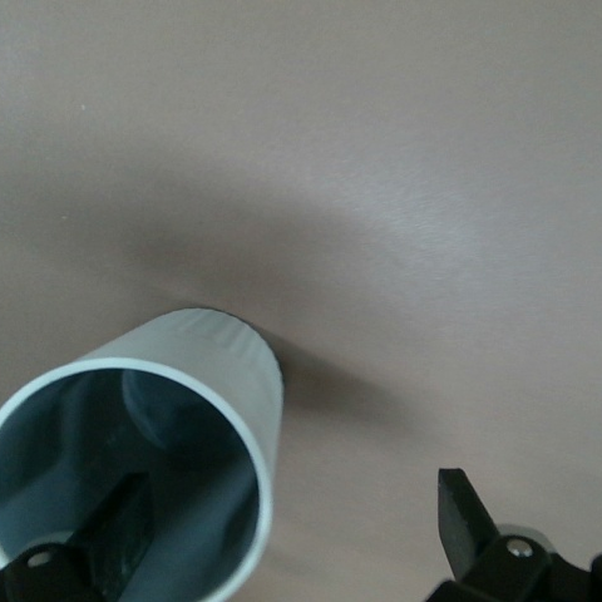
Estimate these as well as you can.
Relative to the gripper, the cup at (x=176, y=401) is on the left.
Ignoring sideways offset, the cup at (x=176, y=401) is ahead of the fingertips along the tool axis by 5.1 cm.
